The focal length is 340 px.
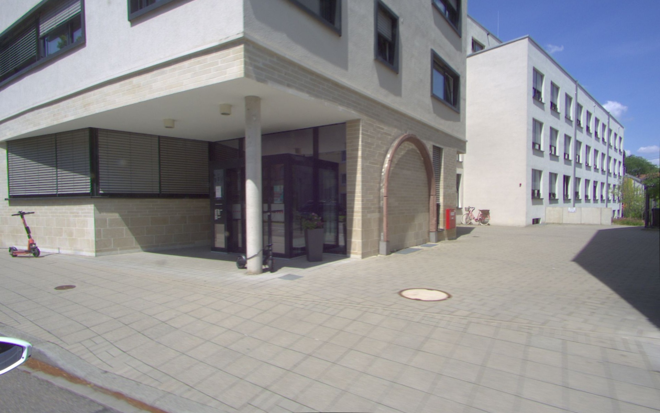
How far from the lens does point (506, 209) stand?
68.8ft

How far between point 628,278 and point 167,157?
1163 cm

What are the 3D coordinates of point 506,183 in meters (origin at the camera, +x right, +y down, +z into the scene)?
(10.93, -1.74, 20.95)

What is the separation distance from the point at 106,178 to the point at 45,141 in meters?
2.66

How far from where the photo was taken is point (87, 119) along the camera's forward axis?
8.27 metres

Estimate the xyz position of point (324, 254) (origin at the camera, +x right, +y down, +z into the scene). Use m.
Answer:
(-0.15, 1.06, 8.95)

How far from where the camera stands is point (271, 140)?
11.2m

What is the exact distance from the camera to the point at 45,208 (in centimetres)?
995

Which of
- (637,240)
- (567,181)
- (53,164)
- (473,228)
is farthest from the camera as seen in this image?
(567,181)

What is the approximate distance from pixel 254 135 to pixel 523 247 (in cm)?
928

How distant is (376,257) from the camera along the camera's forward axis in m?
8.45

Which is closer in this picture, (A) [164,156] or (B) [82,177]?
(B) [82,177]

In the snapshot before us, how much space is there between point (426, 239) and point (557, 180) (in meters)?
19.1

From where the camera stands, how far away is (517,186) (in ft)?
67.2

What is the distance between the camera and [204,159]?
438 inches

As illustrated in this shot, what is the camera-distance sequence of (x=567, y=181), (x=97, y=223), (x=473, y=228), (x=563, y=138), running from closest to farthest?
(x=97, y=223), (x=473, y=228), (x=563, y=138), (x=567, y=181)

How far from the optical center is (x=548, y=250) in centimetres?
1034

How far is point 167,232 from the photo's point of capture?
1038 cm

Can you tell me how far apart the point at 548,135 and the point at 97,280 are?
85.6 ft

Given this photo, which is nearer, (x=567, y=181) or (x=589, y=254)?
(x=589, y=254)

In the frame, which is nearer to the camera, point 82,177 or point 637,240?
point 82,177

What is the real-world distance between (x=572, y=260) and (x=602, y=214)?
16.2m

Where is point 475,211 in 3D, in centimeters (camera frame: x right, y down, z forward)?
(965, -7, 2238)
